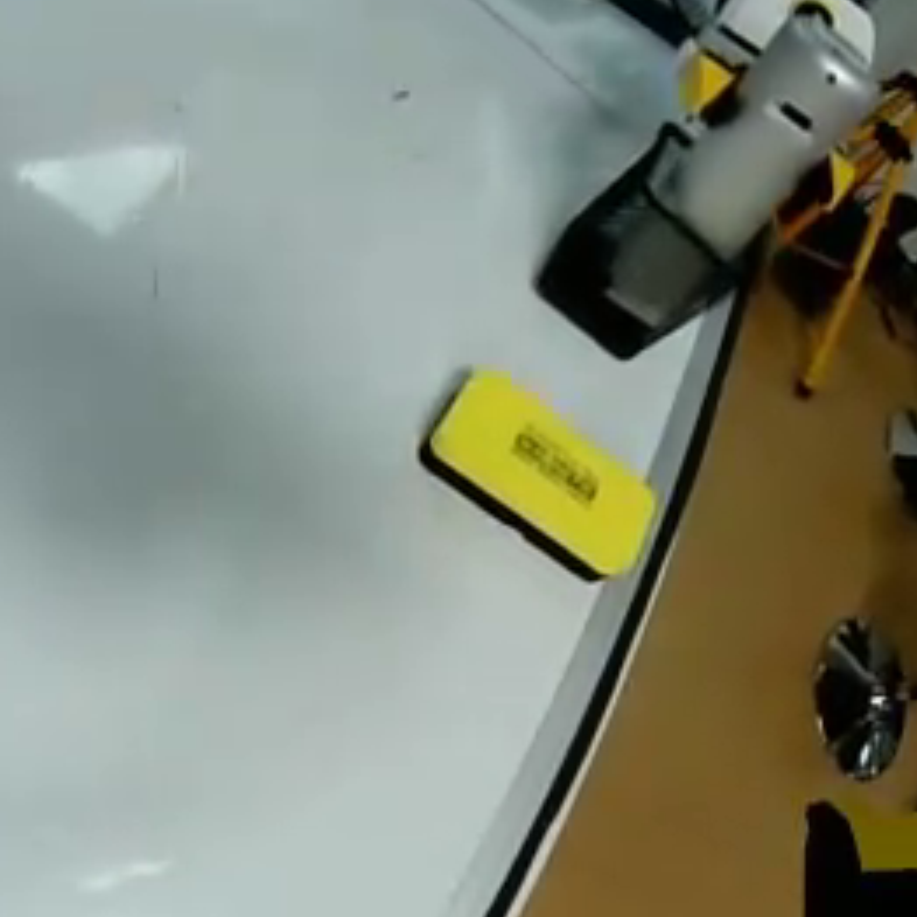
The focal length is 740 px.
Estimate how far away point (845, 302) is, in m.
1.516
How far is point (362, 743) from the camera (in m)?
0.286
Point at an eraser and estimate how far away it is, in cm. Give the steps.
Location: (544, 467)
Opposite edges: (446, 406), (642, 548)
Size in the image = √((642 − 446)² + (548 − 406)²) = 242 px
Real size ≈ 11.3 cm
Depth = focal length × real size ÷ size in the image = 740 × 11.3 ÷ 242 = 34.6 cm
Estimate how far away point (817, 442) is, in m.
1.627
